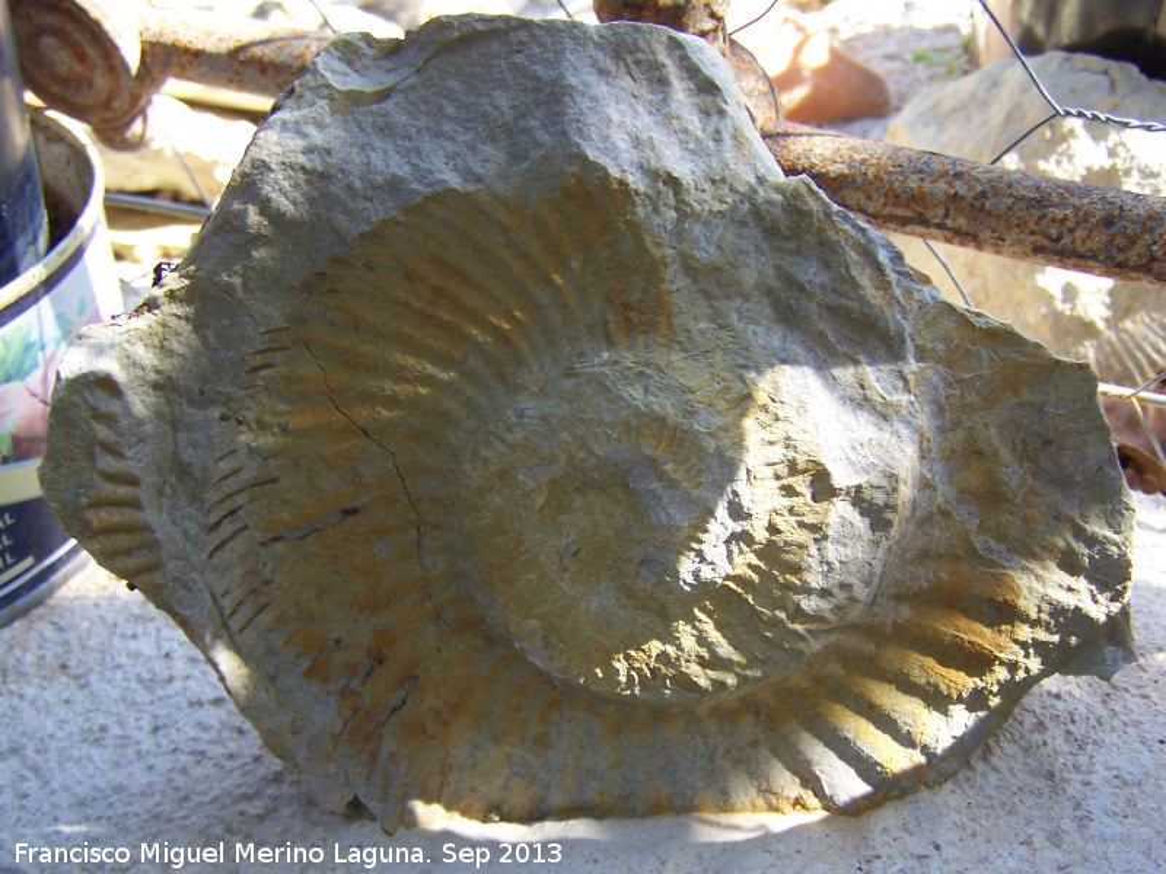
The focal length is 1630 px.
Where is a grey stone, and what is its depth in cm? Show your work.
Position in the image: (582, 453)
Endpoints: (86, 337), (1121, 599)
Size in the image = sqrt((1121 - 86)^2 + (599 - 337)^2) = 1068 px
True size: about 27.0 cm
Distance from the camera = focal length * true size / size in the image = 1630 * 27.0 / 1068 = 41.2 cm
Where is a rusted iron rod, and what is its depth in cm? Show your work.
Position in the image: (228, 51)
Endpoints: (142, 41), (311, 60)
Size in the image = sqrt((311 - 142)^2 + (60 - 41)^2) = 170 px
True size: about 6.2 cm
Distance from the camera = focal length * true size / size in the image = 1630 * 6.2 / 170 = 59.4 cm
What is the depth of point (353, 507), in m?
0.427
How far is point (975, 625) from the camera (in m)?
0.437
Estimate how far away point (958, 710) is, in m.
0.442
